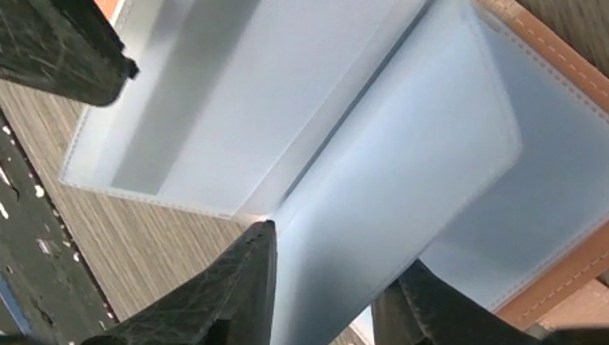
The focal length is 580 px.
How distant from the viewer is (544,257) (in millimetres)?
142

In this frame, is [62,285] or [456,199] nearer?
[456,199]

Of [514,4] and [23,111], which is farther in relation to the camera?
[23,111]

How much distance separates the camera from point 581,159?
0.433 ft

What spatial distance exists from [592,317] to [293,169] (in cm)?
9.2

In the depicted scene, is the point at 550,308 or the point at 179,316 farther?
the point at 550,308

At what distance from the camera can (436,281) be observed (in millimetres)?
103

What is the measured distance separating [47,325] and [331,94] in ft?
0.67

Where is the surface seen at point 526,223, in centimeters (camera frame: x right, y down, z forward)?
(5.6, 1.3, 14.2)

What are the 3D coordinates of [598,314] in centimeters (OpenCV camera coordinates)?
(8.0, 3.9, 15.2)

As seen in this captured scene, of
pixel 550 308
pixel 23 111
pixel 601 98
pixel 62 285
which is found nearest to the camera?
pixel 601 98

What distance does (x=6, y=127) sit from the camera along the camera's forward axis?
0.761 ft

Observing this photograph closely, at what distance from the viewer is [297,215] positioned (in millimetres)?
162

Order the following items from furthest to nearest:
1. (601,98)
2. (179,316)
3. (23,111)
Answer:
1. (23,111)
2. (601,98)
3. (179,316)

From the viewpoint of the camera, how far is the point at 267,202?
0.564 feet

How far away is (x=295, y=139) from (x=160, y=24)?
4.7cm

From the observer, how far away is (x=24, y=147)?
232 millimetres

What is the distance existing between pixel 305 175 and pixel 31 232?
14.7cm

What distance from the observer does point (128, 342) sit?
0.08 meters

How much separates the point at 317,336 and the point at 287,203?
0.06 meters

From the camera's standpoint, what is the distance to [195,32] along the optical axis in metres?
0.13

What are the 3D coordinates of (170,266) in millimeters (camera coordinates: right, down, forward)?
(-51, 36, 222)

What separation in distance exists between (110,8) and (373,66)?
0.09m
